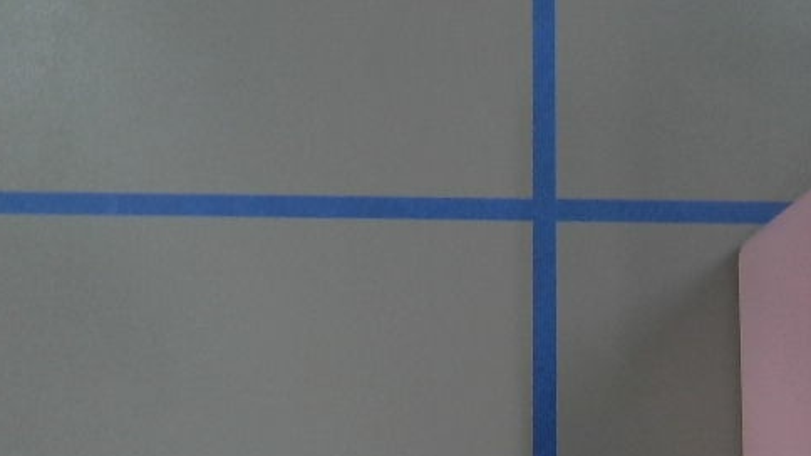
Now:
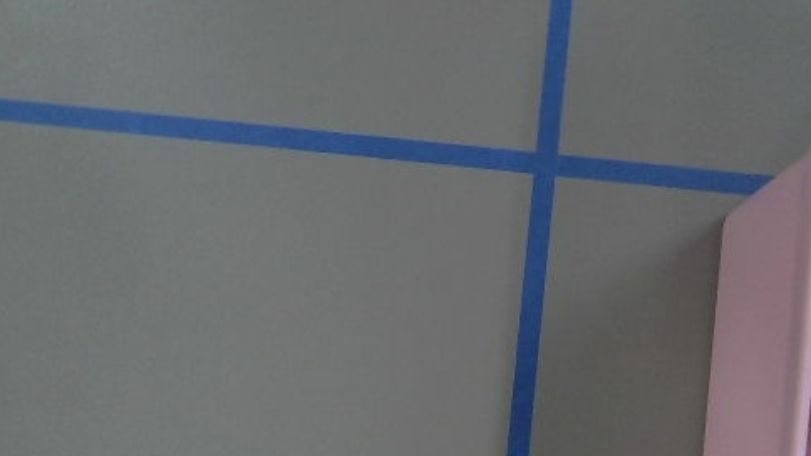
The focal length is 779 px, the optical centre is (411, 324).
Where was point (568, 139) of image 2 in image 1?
[565, 182]
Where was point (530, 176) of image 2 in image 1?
[529, 224]
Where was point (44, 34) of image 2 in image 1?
[13, 121]
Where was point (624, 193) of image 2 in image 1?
[630, 233]
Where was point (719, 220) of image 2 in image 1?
[733, 252]
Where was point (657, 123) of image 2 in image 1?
[657, 157]
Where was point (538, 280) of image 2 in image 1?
[549, 332]
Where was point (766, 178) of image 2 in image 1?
[780, 205]
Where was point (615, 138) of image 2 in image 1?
[615, 176]
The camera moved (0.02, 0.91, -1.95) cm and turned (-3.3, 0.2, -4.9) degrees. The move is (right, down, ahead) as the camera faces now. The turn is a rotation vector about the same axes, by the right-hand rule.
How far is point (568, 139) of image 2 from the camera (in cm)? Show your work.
In image 1: (565, 182)
Lens distortion: small
Without the rotation = (565, 182) rotated by (3.3, -0.2, 4.9) degrees = (578, 149)
Shift in x = 578 - 568 = 10 px
Pixels from centre = 578 - 411 = 167 px
Depth = (focal length * move right - pixels from centre * move ahead) / shift = (779 * 0.02 - 167 * (-1.95)) / 10 = (15.58 - (-325.65)) / 10 = 341.23 / 10 = 34.1 cm
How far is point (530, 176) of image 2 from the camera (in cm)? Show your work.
In image 1: (529, 224)
Lens distortion: small
Without the rotation = (529, 224) rotated by (3.3, -0.2, 4.9) degrees = (537, 189)
Shift in y = 189 - 176 = 13 px
Pixels from centre = 189 - 324 = -135 px
Depth = (focal length * move down - pixels from centre * move ahead) / shift = (779 * 0.91 - (-135) * (-1.95)) / 13 = (708.89 - 263.25) / 13 = 445.64 / 13 = 34.3 cm
